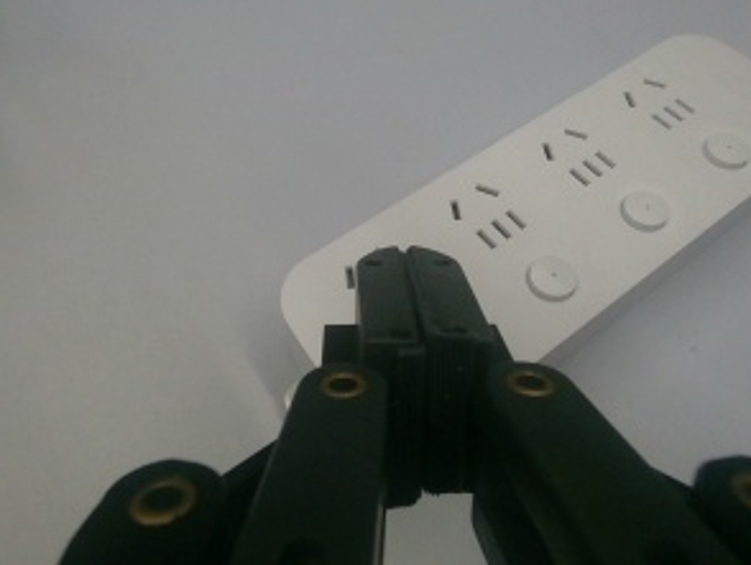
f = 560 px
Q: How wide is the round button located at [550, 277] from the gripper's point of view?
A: ~0.6 inches
